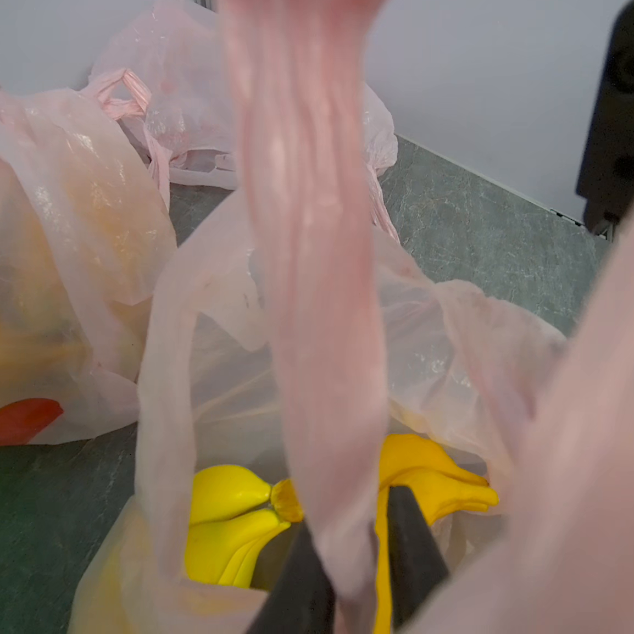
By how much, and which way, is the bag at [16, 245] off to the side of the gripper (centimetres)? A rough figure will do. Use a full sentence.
Measured left/right from the fingertips, the bag at [16, 245] sits 20 centimetres to the left.
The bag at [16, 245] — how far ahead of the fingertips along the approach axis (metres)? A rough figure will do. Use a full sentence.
To be level with the bag at [16, 245], the gripper must still advance 0.14 metres.
